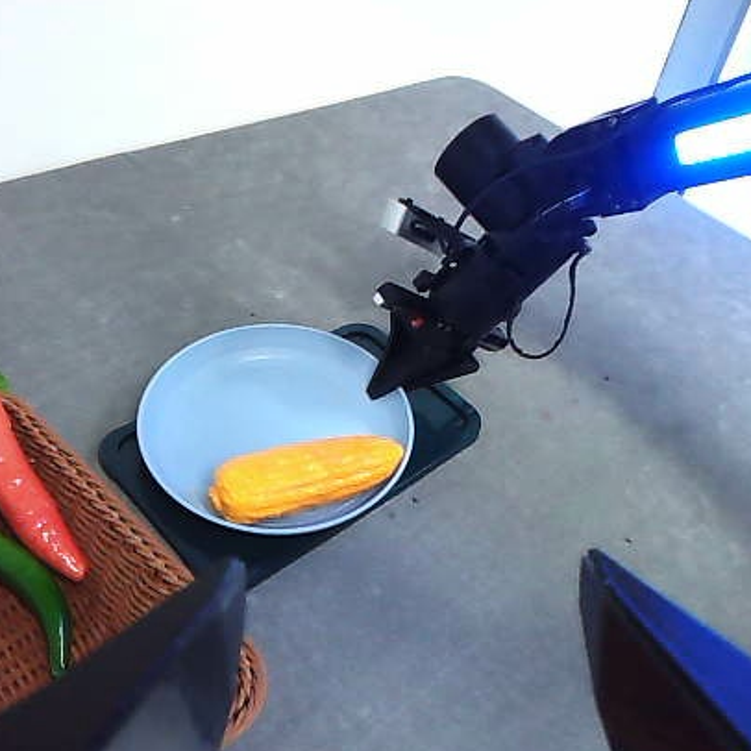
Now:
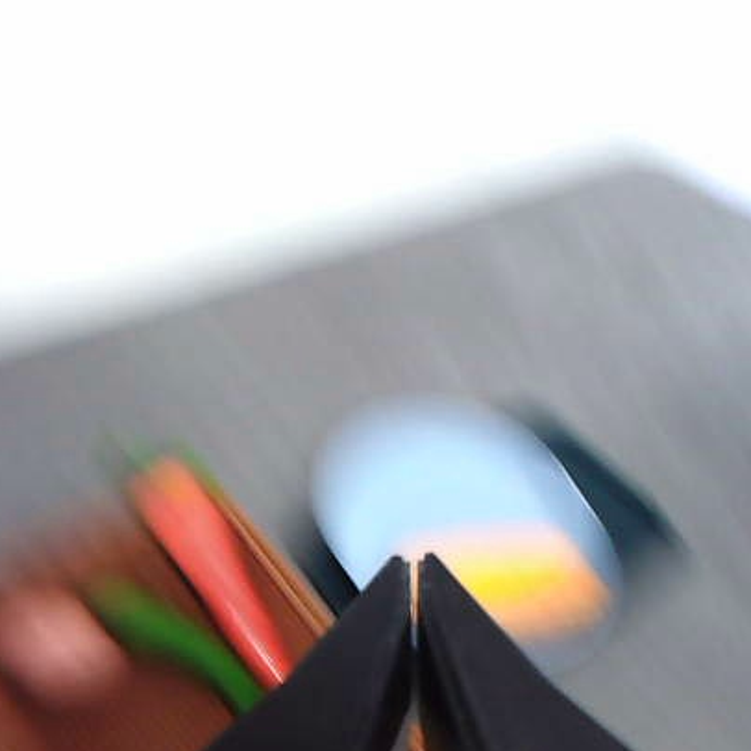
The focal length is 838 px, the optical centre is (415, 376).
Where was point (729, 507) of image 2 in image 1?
[533, 398]
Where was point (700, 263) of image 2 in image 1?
hidden
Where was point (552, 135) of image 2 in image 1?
[373, 32]
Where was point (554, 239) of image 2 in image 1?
[375, 140]
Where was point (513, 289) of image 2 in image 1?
[333, 189]
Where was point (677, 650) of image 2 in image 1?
[482, 528]
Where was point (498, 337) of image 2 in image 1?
[318, 237]
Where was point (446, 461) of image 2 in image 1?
[263, 360]
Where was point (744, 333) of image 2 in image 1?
hidden
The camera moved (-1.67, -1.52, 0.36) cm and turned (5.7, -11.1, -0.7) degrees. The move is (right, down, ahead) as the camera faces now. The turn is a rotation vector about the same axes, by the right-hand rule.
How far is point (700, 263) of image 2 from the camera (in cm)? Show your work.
Same point in image 1: hidden, so can't triangulate
Depth: about 101.3 cm
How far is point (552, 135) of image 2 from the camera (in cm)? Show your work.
Same point in image 1: (373, 32)
Lens distortion: small
Without the rotation = (373, 32) rotated by (-5.7, 11.1, 0.7) degrees = (539, 124)
Parallax in x = 539 - 552 = -13 px
Pixels from centre = 539 - 415 = 124 px
Depth = (focal length * move right - pixels from centre * move ahead) / parallax = (838 * (-1.67) - 124 * 0.36) / (-13) = (-1399.46 - 44.64) / (-13) = -1444.1 / (-13) = 111.1 cm
